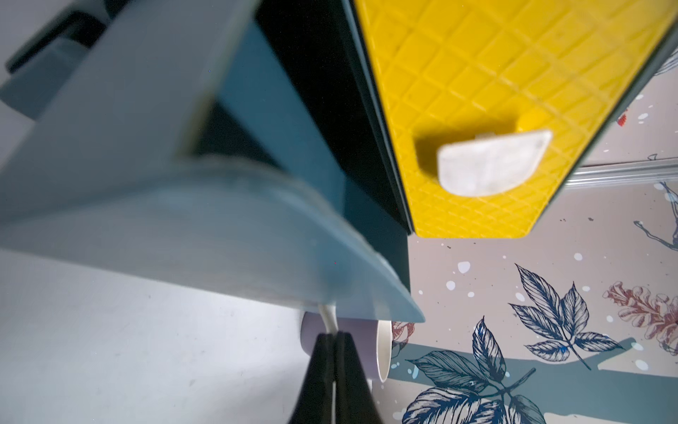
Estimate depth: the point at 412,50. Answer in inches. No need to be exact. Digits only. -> 3
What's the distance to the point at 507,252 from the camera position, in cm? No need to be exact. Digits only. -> 64
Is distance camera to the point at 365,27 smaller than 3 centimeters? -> no
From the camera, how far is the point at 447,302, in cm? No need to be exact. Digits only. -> 65
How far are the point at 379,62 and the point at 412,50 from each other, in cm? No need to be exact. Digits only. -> 1
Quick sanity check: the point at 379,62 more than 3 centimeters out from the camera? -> yes
